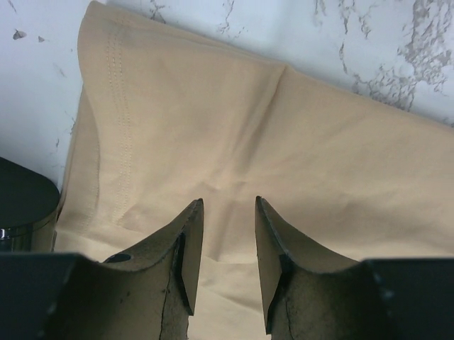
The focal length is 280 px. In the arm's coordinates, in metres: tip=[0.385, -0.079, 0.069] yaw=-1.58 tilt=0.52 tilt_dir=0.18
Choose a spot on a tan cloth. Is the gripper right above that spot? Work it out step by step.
Tan cloth: at (189, 117)
Where the gripper would land: (236, 169)
Error right in the picture ≈ -0.032 m
Error up in the picture ≈ 0.038 m
Picture right, in the arm's axes = (cos(yaw), sin(yaw)) = (cos(-1.58), sin(-1.58)) = (-0.009, -1.000)
Picture up, in the arm's axes = (-sin(yaw), cos(yaw)) = (1.000, -0.009)
Move = error right × picture right + error up × picture up = -0.032 × (-0.009, -1.000) + 0.038 × (1.000, -0.009) = (0.038, 0.032) m
Target = tip + move = (0.385, -0.079) + (0.038, 0.032) = (0.423, -0.047) m
Distance to move = √(0.038² + 0.032²) = 0.050 m
Lined up (within 0.02 m)? 0.050 ≥ 0.02, so no
